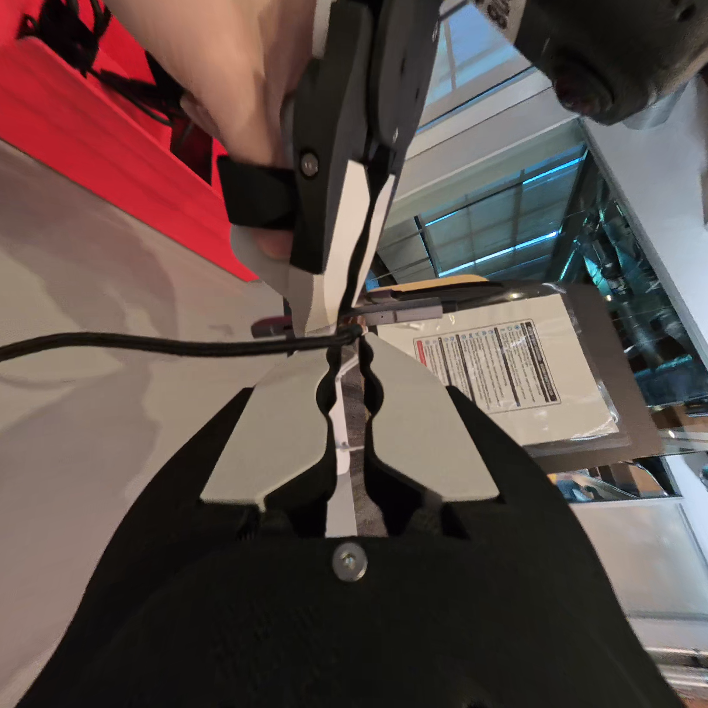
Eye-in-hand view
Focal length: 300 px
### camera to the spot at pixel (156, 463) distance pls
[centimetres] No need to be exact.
~27 cm

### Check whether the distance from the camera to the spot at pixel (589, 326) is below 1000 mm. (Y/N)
Y

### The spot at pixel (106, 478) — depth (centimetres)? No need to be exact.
~23 cm

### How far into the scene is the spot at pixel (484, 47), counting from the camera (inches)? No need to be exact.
~96 in

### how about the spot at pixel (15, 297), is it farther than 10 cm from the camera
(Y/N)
Y

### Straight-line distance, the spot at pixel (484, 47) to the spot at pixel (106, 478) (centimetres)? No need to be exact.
~364 cm

